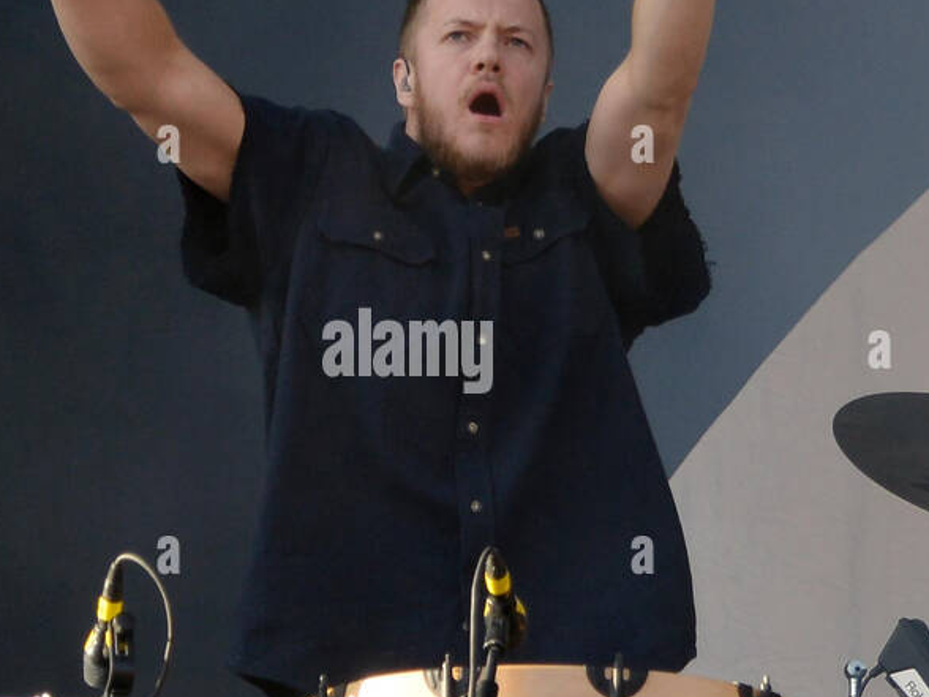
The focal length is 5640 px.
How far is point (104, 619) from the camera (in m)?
6.219
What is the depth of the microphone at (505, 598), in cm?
578.9
